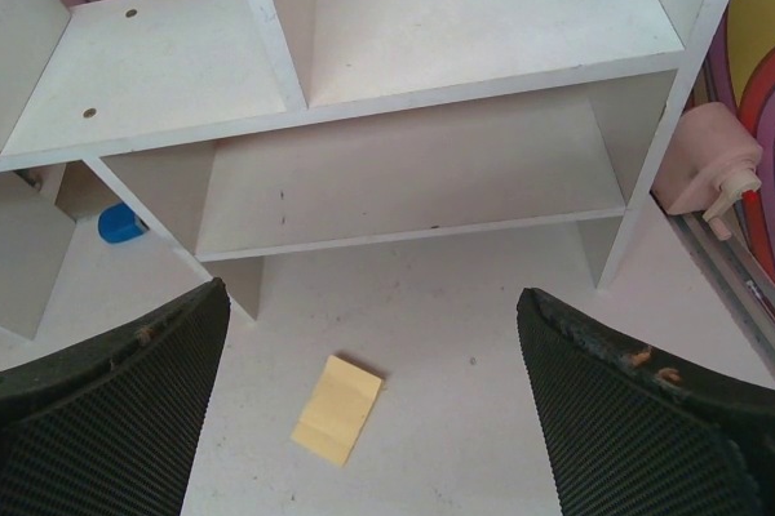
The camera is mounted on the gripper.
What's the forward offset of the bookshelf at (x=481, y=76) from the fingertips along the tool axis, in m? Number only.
0.139
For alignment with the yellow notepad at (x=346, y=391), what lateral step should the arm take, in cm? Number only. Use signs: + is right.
-2.6
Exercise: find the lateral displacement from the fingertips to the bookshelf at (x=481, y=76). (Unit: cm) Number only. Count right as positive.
5.1
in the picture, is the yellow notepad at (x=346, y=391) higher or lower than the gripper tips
lower
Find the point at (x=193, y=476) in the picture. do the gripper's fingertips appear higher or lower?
higher
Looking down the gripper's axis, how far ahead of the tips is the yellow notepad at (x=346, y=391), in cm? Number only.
9.1
